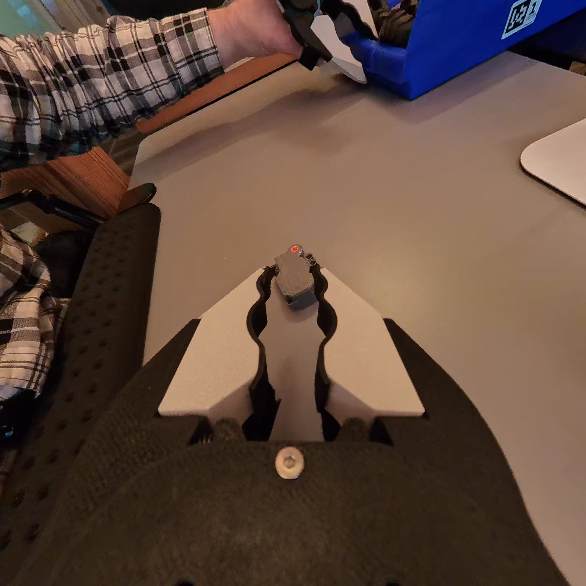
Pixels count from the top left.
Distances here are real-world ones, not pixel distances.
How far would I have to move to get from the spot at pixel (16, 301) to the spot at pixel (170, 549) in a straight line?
That's roughly 29.7 centimetres.
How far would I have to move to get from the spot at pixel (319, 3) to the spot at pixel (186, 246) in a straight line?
That's roughly 35.8 centimetres.
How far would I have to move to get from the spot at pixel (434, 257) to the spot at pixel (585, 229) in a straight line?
That's roughly 9.6 centimetres.
